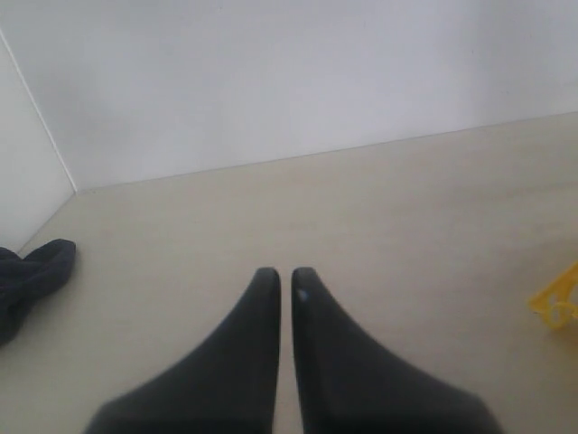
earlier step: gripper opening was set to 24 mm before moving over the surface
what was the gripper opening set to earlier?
24 mm
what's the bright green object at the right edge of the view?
the object at the right edge is actually yellow, not green.
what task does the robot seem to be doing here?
not clear, maybe picking something up off the surface
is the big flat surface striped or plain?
plain, no stripes
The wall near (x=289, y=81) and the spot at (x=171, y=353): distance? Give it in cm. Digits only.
41.8
